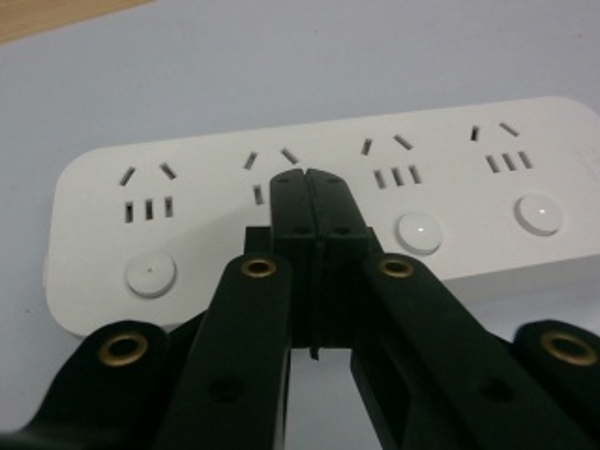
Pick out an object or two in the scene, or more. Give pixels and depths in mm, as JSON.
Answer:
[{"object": "strip", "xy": [390, 201], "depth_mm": 137}]

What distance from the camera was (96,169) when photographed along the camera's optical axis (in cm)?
13.4

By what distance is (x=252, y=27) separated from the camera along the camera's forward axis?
225mm

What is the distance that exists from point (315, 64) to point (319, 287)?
0.161 m

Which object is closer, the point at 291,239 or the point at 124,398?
the point at 124,398

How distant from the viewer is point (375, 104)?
202 millimetres

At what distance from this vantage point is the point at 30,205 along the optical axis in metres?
0.161

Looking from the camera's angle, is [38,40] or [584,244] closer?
[584,244]

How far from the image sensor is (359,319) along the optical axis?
0.268 feet

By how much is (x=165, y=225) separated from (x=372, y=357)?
78 millimetres

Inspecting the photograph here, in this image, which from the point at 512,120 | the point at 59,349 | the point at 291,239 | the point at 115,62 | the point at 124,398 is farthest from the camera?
the point at 115,62

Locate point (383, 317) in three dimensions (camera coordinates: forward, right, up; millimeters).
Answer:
(70, 14, -16)

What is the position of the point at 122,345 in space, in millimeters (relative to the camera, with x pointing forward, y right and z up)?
(62, -28, -19)

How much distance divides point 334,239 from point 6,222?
146 mm

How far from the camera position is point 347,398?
136 millimetres

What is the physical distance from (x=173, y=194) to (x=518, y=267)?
11.2 cm

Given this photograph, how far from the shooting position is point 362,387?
8.0 cm

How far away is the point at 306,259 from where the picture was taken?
83mm
